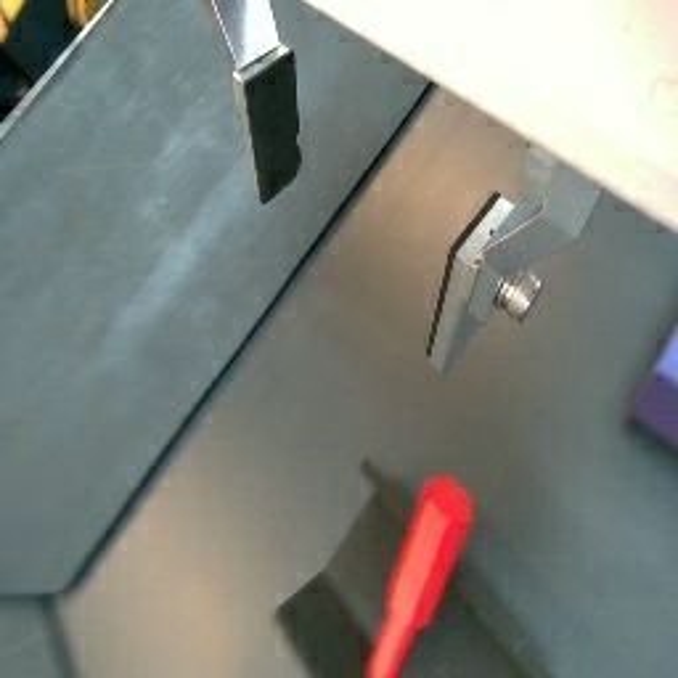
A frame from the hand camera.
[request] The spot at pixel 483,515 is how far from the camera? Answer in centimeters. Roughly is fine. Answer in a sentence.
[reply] In camera coordinates, the spot at pixel 483,515 has a depth of 25cm.
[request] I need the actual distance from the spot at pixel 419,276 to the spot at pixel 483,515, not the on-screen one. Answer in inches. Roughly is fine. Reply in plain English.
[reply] Straight-line distance, the spot at pixel 419,276 to the spot at pixel 483,515: 5in.
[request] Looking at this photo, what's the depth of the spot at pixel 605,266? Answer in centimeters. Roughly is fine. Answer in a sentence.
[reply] The spot at pixel 605,266 has a depth from the camera of 28cm.
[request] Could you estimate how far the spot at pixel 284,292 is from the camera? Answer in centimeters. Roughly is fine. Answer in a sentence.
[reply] The spot at pixel 284,292 is at a depth of 36cm.
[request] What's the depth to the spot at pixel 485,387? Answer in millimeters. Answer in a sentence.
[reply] The distance from the camera to the spot at pixel 485,387 is 276mm.
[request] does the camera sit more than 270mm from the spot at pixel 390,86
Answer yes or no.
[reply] yes
